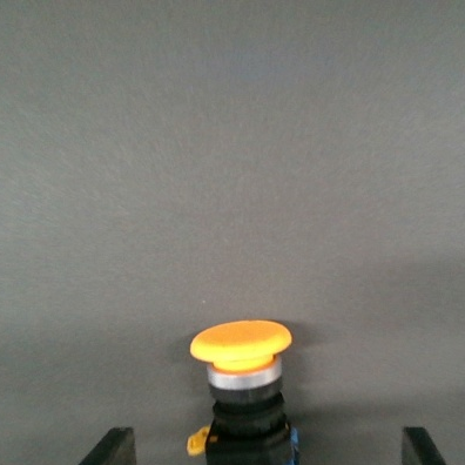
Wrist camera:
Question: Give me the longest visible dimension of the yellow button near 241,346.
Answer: 37 mm.

